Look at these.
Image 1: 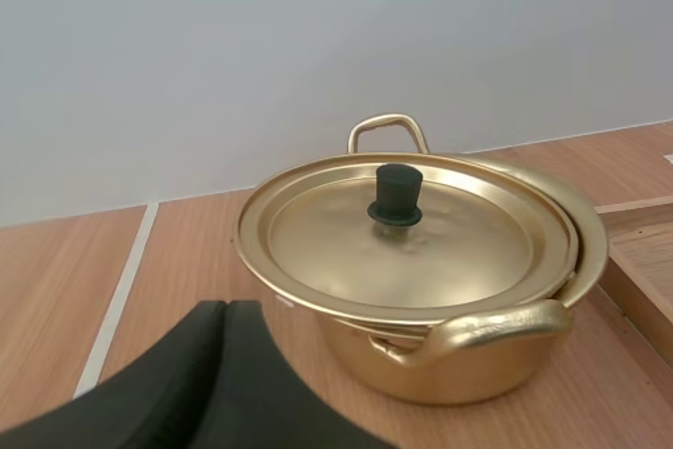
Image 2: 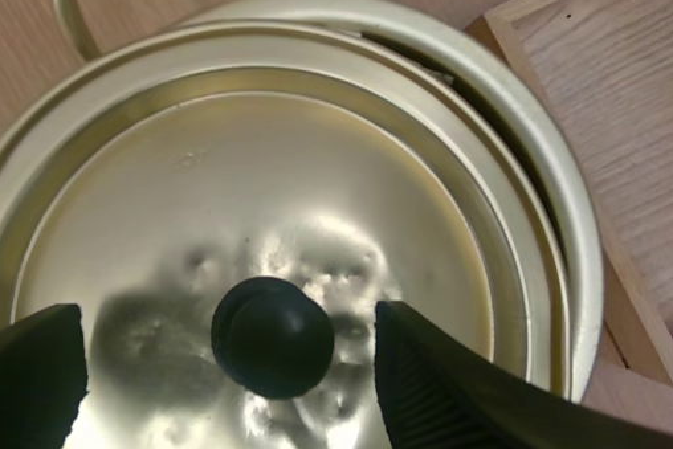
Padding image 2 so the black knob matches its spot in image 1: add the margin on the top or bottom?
bottom
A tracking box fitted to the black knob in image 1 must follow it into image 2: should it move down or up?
down
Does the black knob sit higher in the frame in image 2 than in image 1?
no
